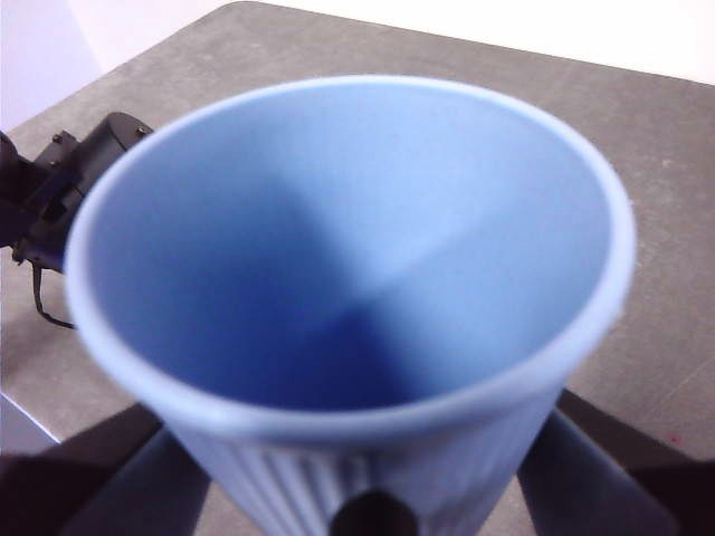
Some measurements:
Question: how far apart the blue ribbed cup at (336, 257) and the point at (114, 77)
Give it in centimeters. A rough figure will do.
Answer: ~87 centimeters

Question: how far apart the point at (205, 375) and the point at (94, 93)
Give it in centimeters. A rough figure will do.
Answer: ~86 centimeters

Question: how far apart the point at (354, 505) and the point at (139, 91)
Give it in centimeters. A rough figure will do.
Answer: ~87 centimeters

